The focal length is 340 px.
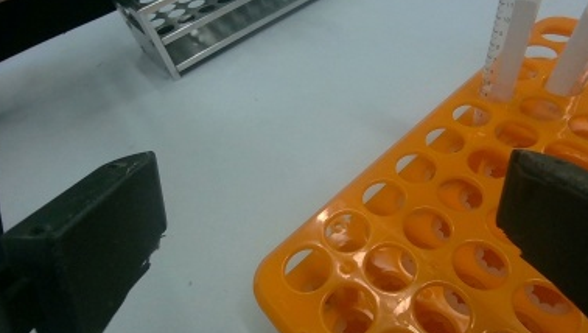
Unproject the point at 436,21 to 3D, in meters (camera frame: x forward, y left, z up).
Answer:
(0.320, -0.138, 0.141)

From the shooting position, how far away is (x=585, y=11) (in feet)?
0.438

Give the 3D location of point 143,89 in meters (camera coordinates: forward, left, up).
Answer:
(0.345, 0.151, 0.078)

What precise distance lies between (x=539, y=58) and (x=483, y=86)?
0.045 m

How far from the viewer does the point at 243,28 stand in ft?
1.180

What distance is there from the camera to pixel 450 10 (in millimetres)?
327

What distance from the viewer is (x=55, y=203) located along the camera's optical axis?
0.214 feet

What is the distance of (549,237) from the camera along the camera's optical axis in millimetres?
70

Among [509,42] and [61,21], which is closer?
[509,42]

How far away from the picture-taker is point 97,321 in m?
0.065

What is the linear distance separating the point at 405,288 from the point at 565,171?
6.9 cm

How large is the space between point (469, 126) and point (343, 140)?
0.094 m

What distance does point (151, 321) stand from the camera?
0.184 metres

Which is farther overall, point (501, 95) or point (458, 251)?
point (501, 95)

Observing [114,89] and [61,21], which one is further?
[61,21]

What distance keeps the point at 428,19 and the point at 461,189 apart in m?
0.245

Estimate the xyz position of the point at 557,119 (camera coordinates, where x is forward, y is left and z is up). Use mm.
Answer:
(153, -124, 22)

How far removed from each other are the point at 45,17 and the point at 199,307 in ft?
1.772

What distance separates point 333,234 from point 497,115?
0.101 m

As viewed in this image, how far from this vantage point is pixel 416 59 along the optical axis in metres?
0.286

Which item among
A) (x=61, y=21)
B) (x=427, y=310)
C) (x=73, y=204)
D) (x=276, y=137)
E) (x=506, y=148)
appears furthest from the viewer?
(x=61, y=21)

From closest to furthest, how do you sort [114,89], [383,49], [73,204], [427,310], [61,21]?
[73,204] → [427,310] → [383,49] → [114,89] → [61,21]

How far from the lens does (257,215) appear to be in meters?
0.216
